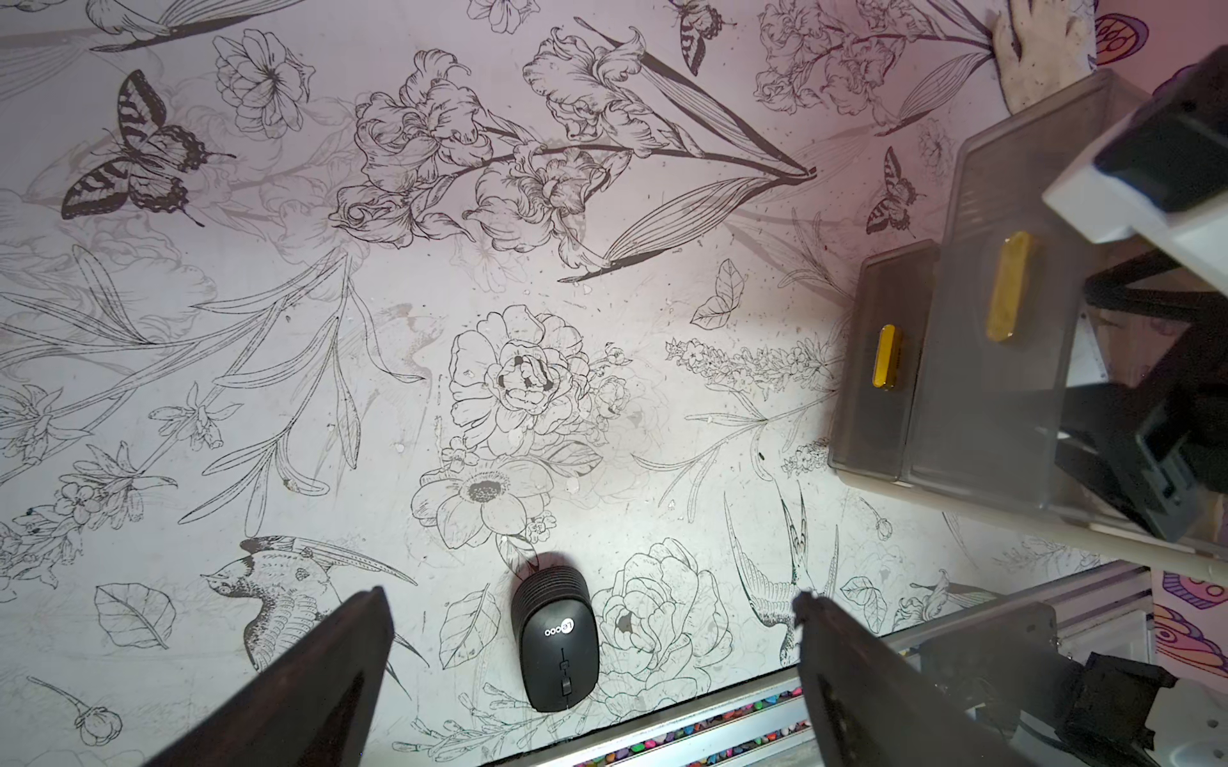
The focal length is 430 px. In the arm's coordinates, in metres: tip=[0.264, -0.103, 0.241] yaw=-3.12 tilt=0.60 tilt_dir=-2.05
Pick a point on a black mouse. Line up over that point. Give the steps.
Black mouse: pixel (552, 611)
Spot straight below the gripper: (496, 465)
Offset right in the image ≈ 0.036 m
Offset up in the image ≈ -0.092 m
Image right, in the arm's axes = (cos(yaw), sin(yaw)) = (cos(-3.12), sin(-3.12)) = (-1.000, -0.022)
Image up, in the arm's axes = (-sin(yaw), cos(yaw)) = (0.022, -1.000)
Move = offset right * image right + offset up * image up = 0.036 * (-1.000, -0.022) + (-0.092) * (0.022, -1.000) = (-0.038, 0.091) m
Goal = tip + move = (0.264, -0.103) + (-0.038, 0.091) = (0.226, -0.012) m
Distance to move = sqrt((-0.038)^2 + 0.091^2) = 0.099 m
Lined up before the move (within 0.02 m)? 0.099 >= 0.02, so no
